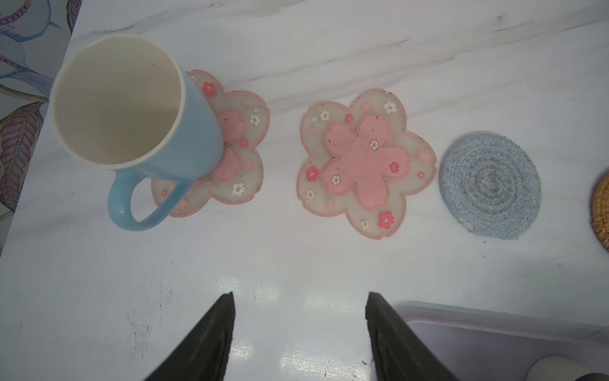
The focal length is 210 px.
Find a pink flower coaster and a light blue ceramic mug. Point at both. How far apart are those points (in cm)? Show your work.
Pink flower coaster: pixel (371, 164), depth ≈ 23.4 cm
Light blue ceramic mug: pixel (132, 114), depth ≈ 17.8 cm
Gap across the image ≈ 22.0 cm
Depth gap = 23.4 - 17.8 = 5.6 cm
Straight-line distance = sqrt(gap across the image^2 + depth gap^2) = sqrt(22.0^2 + 5.6^2) = 22.7 cm
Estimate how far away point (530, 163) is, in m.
0.231
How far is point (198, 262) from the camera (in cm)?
22.2
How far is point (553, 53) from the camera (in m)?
0.252
